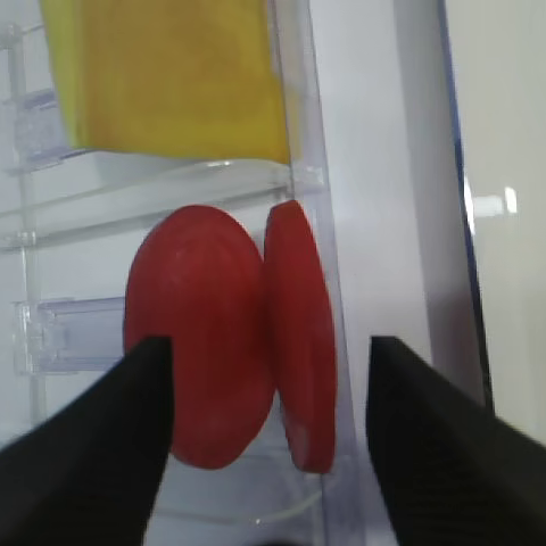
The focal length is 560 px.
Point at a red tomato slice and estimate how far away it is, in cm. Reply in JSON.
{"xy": [195, 290], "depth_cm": 18.0}
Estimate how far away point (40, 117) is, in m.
0.30
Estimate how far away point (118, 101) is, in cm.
17.8
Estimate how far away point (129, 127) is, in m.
0.18
